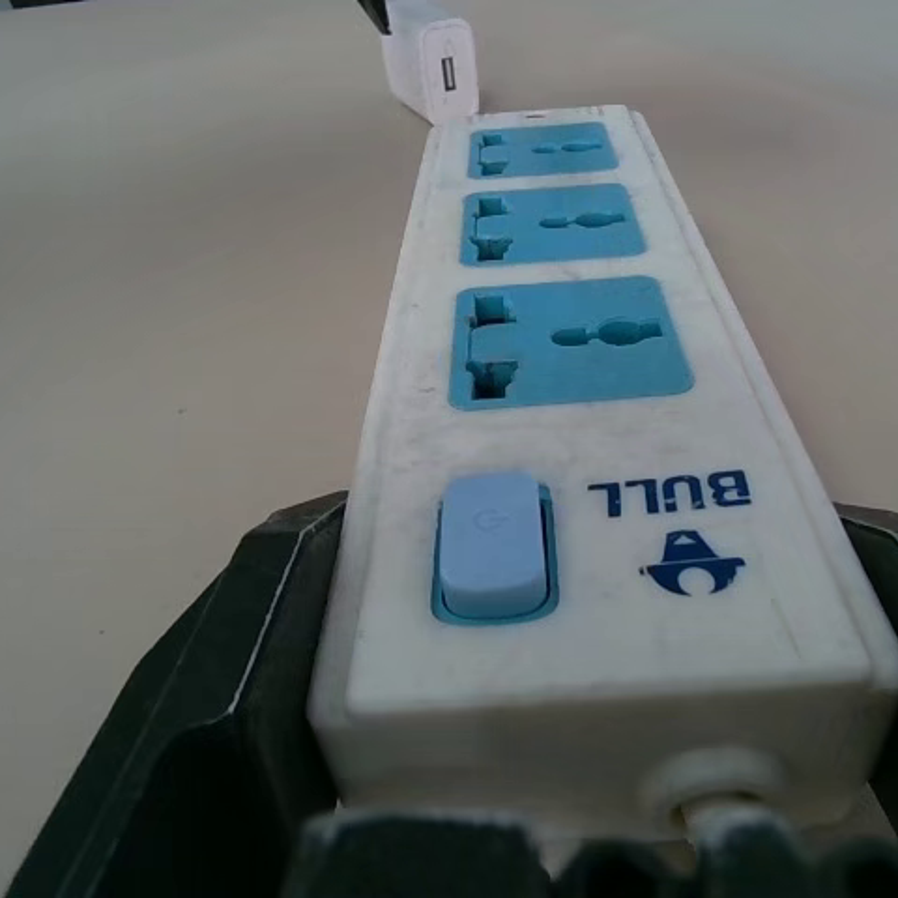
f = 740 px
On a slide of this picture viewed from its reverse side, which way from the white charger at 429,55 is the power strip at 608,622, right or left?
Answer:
left
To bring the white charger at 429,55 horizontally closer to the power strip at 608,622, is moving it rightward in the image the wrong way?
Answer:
no
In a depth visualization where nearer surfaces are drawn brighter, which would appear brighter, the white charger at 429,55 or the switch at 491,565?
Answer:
the switch
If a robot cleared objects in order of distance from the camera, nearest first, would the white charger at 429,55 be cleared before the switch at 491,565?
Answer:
no
